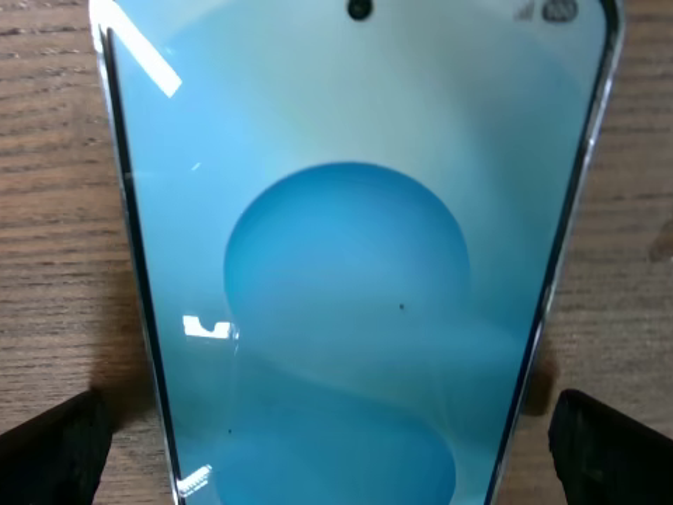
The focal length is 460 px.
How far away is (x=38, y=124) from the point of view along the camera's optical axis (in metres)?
0.071

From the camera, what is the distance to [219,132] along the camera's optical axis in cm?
6.9

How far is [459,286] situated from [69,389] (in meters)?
0.082

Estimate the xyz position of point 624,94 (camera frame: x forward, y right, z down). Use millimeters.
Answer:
(73, 46, -25)

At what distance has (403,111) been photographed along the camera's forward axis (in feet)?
0.227

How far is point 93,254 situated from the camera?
8.1 cm

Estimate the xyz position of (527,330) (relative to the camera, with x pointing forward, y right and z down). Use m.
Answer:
(0.088, 0.037, 0.015)

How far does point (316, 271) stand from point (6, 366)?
0.222ft

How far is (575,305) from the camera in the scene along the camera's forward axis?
0.089 metres

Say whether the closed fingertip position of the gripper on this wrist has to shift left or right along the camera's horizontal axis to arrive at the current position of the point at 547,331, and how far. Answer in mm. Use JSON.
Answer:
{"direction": "right", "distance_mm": 44}

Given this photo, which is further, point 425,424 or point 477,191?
point 425,424

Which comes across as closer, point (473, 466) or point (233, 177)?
point (233, 177)

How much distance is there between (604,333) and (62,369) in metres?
0.111

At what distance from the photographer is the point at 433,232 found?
3.05 inches

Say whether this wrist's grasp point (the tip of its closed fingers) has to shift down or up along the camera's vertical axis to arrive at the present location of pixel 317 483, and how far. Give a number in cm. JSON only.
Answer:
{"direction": "down", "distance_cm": 1.7}

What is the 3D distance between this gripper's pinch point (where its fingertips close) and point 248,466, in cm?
2.2

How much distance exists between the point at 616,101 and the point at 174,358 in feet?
0.295

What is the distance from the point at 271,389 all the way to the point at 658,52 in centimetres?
8.8

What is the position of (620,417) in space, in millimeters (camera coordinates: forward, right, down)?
(78, 49, 29)

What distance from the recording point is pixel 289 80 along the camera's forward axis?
0.219ft

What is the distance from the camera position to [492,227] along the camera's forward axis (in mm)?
78

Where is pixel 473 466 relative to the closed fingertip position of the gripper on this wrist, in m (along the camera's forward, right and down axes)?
(0.007, 0.032, 0.014)

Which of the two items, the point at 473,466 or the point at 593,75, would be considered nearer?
the point at 593,75

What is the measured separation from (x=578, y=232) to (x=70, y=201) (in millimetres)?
90

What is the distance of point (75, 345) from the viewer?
8.9 cm
